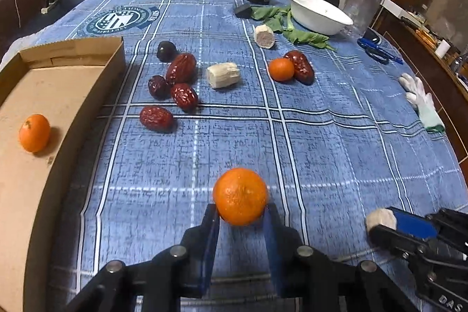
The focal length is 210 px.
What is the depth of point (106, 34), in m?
0.244
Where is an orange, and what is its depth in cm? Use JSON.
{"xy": [240, 195], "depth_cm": 11.3}
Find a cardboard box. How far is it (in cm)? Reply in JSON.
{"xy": [64, 85], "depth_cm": 17.8}
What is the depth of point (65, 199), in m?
0.124
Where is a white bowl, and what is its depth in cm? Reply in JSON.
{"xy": [321, 17], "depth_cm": 31.3}
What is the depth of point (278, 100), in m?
0.225
